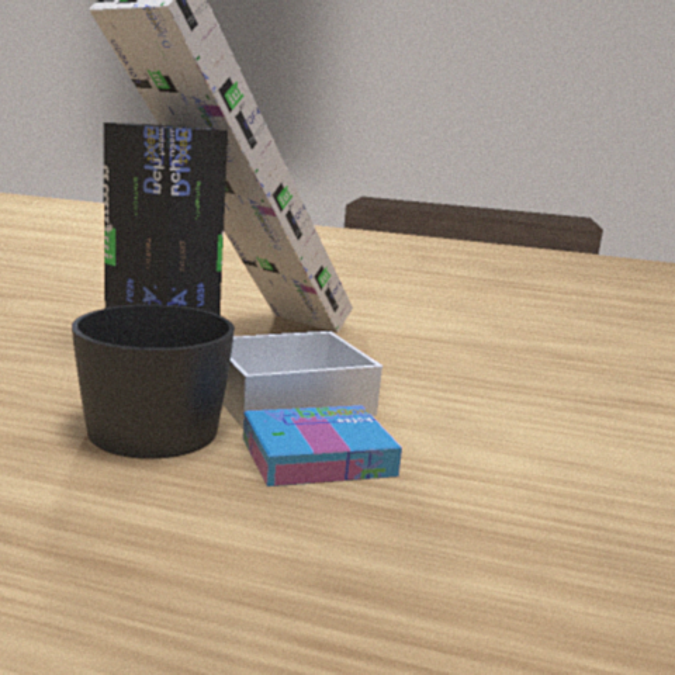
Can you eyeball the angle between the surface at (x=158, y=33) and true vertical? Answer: 41 deg
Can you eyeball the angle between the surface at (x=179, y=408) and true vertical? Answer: 7 deg
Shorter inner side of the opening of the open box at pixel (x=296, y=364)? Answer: 2 inches
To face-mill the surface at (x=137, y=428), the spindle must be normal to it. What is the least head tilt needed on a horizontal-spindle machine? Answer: 8 deg
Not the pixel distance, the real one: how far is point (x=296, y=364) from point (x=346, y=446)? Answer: 5 inches
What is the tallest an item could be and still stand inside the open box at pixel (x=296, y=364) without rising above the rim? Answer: 1 inch
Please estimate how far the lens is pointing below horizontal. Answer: 17 deg
